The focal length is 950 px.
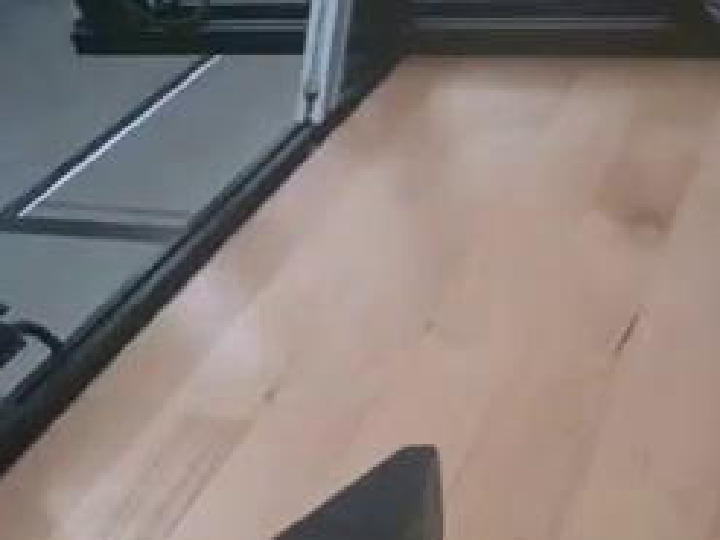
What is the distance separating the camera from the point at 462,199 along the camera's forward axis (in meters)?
0.525

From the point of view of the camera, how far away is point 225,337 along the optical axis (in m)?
0.464

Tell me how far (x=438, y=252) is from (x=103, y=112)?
114.26 inches

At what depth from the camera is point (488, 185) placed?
1.746ft

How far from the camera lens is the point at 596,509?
0.319m

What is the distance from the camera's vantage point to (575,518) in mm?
319

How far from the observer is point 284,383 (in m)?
0.422

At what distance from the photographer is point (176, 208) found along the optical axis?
2537mm

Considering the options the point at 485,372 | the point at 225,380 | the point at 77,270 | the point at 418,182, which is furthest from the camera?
the point at 77,270

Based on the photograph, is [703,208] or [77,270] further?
[77,270]

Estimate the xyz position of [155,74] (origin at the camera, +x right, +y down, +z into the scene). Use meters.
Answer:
(-0.664, -0.652, 3.458)

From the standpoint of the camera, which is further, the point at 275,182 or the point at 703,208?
the point at 275,182

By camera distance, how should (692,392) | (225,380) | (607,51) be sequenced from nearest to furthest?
(692,392) < (225,380) < (607,51)

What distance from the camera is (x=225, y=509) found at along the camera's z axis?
366mm

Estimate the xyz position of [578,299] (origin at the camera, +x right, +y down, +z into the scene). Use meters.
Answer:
(0.101, 0.013, 0.426)

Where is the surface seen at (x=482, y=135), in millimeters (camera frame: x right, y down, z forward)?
(77, -82, 586)

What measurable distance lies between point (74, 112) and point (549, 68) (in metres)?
2.834

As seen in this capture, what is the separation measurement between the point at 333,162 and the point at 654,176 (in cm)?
19.9

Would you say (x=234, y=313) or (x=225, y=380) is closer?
(x=225, y=380)

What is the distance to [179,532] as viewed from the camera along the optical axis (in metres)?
0.361

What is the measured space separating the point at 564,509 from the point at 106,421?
20.9 cm

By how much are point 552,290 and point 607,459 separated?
115 millimetres

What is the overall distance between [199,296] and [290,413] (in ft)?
0.380
